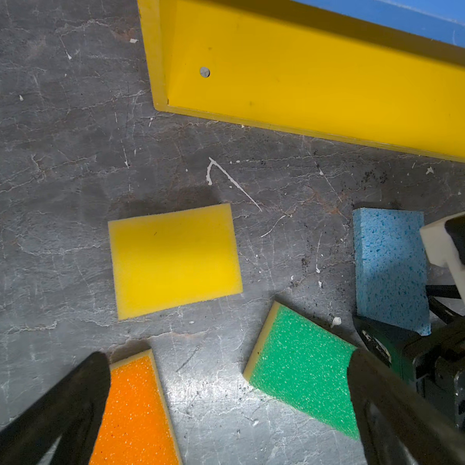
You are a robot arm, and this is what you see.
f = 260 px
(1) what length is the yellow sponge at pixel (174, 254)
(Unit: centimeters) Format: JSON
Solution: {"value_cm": 9.7}
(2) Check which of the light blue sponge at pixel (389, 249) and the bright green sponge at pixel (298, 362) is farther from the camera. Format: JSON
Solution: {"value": "light blue sponge"}
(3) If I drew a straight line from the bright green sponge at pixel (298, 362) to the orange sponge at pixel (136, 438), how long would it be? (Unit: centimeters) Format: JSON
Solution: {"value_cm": 14.0}
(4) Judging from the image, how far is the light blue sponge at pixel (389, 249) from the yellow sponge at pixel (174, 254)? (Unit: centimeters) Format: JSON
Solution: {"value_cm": 21.2}
